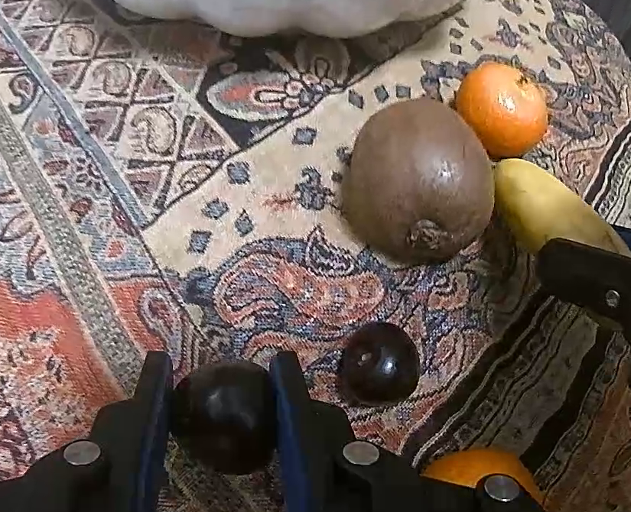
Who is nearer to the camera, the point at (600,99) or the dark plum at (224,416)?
the dark plum at (224,416)
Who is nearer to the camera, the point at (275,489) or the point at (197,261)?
the point at (275,489)
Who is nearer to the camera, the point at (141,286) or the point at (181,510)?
the point at (181,510)
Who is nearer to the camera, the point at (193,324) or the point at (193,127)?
the point at (193,324)
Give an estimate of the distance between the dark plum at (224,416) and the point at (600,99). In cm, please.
31.0 centimetres
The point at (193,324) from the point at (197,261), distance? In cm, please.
2.4 centimetres
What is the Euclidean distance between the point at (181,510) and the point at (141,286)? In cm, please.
8.0 centimetres
